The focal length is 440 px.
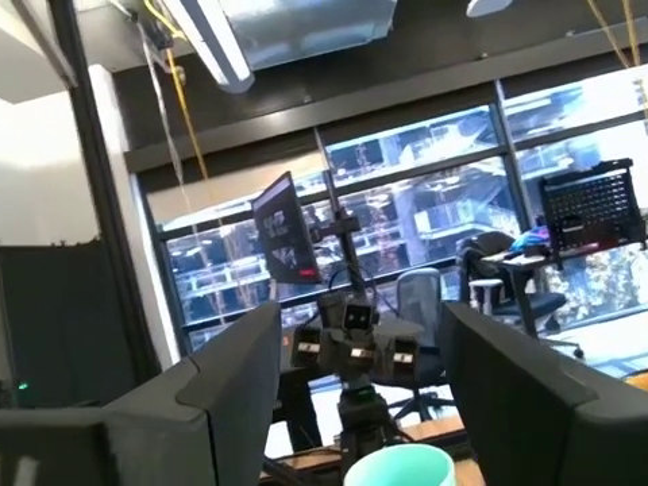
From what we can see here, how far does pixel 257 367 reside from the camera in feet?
0.261

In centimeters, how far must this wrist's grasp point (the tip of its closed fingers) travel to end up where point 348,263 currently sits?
162.5

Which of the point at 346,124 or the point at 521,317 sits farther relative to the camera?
the point at 346,124

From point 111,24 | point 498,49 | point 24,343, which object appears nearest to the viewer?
point 24,343

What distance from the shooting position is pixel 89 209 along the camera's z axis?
132.07 inches

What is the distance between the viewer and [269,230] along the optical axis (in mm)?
1484

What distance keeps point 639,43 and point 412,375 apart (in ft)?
13.616

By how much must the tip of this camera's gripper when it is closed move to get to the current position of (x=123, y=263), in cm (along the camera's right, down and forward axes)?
(-36.5, 1.8, 66.4)

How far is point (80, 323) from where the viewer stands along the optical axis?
300.7 cm

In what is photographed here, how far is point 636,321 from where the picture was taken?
3.451 m

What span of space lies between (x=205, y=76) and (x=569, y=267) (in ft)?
10.985

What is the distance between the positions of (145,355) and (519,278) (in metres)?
2.567

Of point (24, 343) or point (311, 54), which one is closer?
point (24, 343)

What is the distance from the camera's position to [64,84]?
30.01 inches

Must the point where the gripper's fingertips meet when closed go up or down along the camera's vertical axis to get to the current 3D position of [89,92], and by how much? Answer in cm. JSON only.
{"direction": "up", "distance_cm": 28.7}

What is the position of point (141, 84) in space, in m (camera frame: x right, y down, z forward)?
(-1.521, -1.321, 3.629)

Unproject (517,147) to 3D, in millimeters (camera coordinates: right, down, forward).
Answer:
(1586, -780, 3581)

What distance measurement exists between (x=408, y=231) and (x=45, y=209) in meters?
2.844

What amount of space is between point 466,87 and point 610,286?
6.563 ft

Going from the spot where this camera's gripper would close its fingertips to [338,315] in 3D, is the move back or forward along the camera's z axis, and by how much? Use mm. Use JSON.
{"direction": "forward", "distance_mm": 597}

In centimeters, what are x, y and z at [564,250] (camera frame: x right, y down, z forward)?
(125.9, 3.8, 228.1)

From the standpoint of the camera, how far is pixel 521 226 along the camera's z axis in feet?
11.788

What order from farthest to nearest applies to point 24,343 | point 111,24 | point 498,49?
point 498,49
point 111,24
point 24,343

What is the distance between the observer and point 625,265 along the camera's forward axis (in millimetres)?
3519

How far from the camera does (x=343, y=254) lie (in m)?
1.739

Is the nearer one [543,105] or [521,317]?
[521,317]

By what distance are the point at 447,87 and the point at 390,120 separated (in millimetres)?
519
